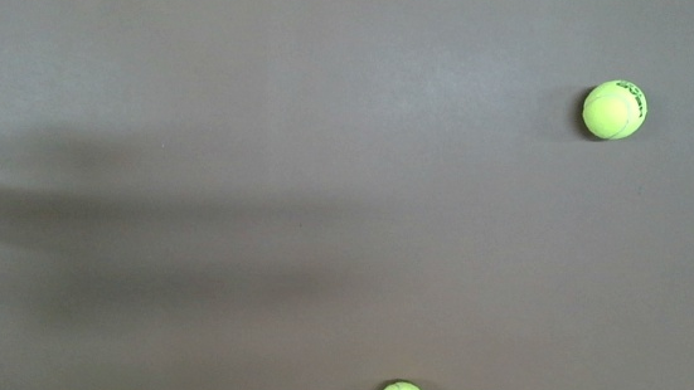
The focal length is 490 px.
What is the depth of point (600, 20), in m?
0.575
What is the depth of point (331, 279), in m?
0.645
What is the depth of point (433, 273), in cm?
64.1
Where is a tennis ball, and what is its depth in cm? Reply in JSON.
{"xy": [616, 108], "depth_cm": 54.5}
